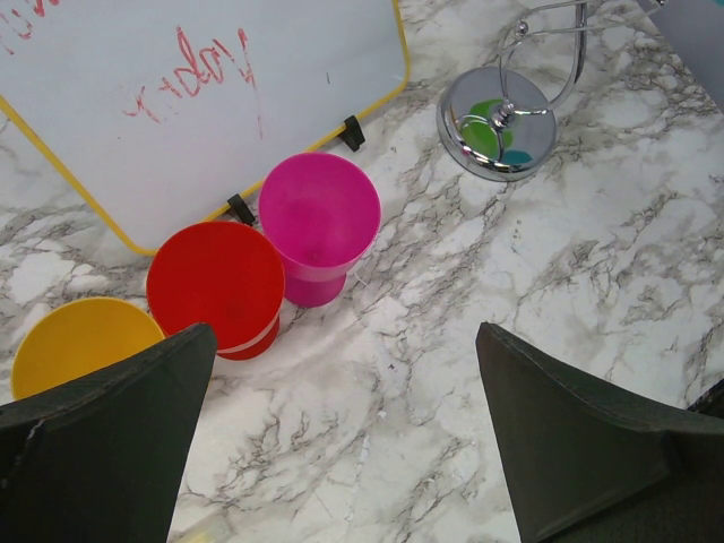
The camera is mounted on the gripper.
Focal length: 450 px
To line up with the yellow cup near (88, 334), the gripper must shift left.
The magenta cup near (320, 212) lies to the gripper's left.
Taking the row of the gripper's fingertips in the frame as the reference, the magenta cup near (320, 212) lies above it.
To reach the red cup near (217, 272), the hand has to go left.
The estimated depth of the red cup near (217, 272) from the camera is 12.8 inches.
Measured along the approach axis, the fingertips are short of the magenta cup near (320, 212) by 7.9 inches.
